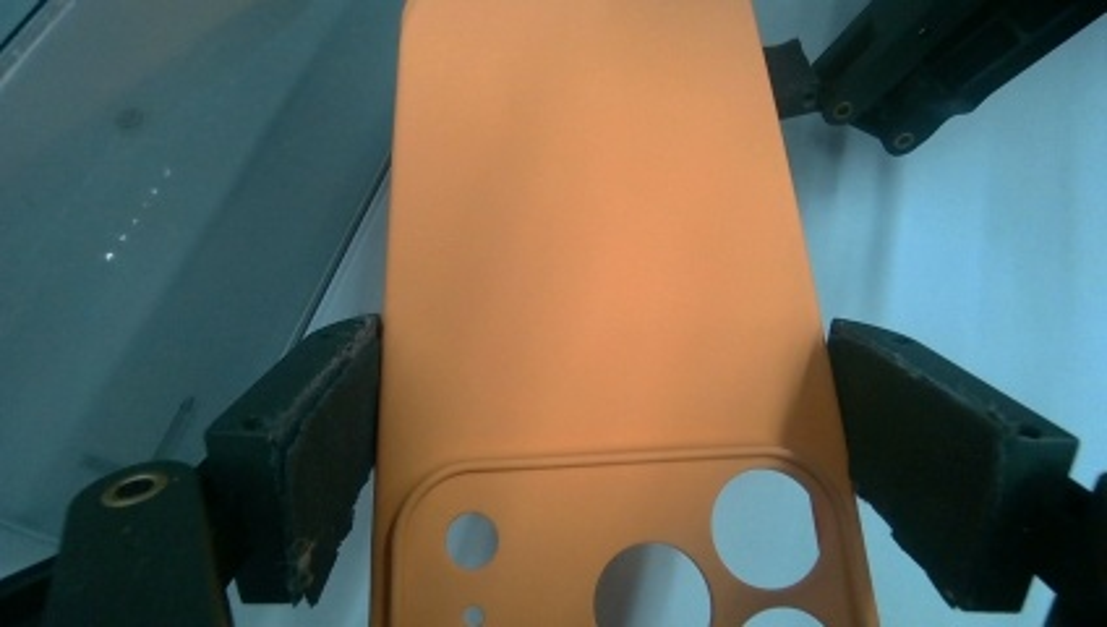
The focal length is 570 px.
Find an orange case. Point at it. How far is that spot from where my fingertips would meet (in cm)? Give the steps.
Where the fingertips would meet: pixel (602, 351), depth ~ 11.4 cm
Orange case: pixel (609, 367), depth ~ 8.3 cm
Forward = object depth - fingertip depth = 8.3 - 11.4 = -3.1 cm
Right of the fingertips ~ -0.1 cm
Down from the fingertips ~ 0.0 cm
Straight-line distance = sqrt(forward**2 + right**2 + down**2) = sqrt((-3.1)**2 + (-0.1)**2 + 0.0**2) = 3.1 cm
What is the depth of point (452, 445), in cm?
7.9
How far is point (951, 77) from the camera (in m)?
0.140
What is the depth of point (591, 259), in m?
0.088
